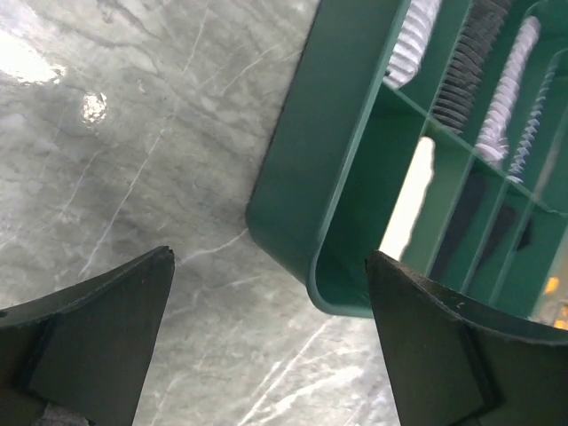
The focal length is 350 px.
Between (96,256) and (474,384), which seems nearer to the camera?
(474,384)

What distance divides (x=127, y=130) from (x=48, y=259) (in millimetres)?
76

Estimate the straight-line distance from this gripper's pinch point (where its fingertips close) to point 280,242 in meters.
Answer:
0.034

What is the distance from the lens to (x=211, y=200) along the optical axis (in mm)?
213

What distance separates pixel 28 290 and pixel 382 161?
0.207 m

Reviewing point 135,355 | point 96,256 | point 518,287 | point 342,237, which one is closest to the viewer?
point 135,355

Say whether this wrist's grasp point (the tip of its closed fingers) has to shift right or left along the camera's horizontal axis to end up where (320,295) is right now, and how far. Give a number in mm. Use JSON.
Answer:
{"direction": "right", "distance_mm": 24}

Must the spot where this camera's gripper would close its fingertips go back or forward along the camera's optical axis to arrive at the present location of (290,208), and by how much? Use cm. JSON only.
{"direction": "forward", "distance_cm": 3.1}

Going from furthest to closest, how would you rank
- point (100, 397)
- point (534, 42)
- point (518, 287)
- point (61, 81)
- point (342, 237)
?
point (518, 287) > point (534, 42) > point (342, 237) > point (61, 81) > point (100, 397)

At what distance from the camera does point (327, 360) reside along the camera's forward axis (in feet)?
1.022

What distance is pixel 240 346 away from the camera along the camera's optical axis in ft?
0.831

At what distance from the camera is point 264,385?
27.6cm

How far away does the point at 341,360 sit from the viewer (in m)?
0.322

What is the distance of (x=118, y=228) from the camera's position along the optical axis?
18.8 cm

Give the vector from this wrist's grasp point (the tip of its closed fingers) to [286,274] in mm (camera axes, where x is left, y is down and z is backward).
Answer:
(-8, 27, -111)

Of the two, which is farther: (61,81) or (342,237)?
(342,237)

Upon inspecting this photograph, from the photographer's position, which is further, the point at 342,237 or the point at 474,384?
the point at 342,237

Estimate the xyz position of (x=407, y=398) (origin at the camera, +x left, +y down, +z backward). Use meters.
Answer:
(-0.037, 0.054, -0.102)

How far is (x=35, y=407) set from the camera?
71 millimetres

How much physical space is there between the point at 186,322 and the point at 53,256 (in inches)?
3.49

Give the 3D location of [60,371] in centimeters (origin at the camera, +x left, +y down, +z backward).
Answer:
(4.9, 3.4, -7.5)

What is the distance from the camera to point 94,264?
0.608 feet

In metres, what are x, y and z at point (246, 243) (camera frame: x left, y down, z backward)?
(0.025, 0.019, -0.234)

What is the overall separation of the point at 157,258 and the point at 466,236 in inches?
9.45

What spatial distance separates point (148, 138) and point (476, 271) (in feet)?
0.962

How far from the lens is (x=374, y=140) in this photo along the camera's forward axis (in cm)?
22.3
